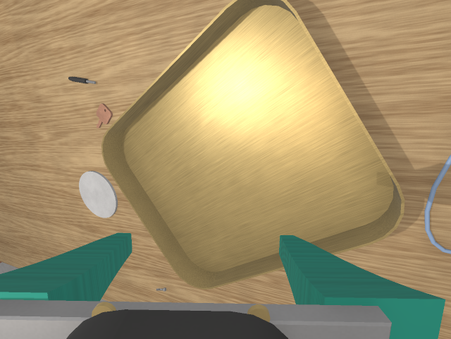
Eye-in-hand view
how much sideways and how much vertical for the gripper to target the tray near (249, 152)
(A) left: 1.5 inches; up: 0.7 inches
(B) right: 1.5 inches; up: 0.7 inches
(B)
If you want to line up with the plug near (81, 80), is it a left or a right move?
(A) left
(B) right
(A)
Which sits nearest the claw tips: the coaster near (98, 194) or the key near (103, 115)?
(A) the coaster
(B) the key
(B)
